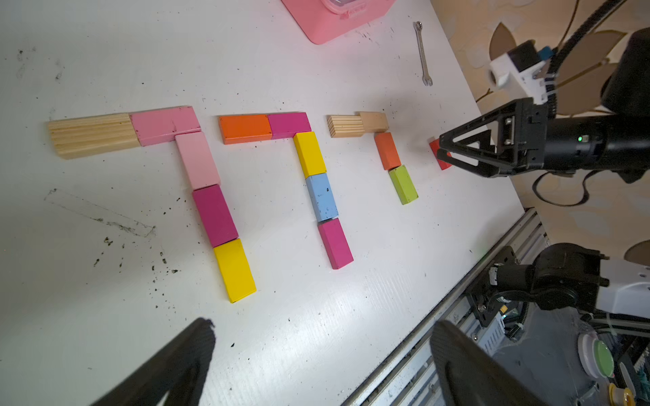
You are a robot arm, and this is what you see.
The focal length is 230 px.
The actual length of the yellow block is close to 5.8 centimeters.
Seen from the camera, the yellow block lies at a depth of 24.2 centimeters.
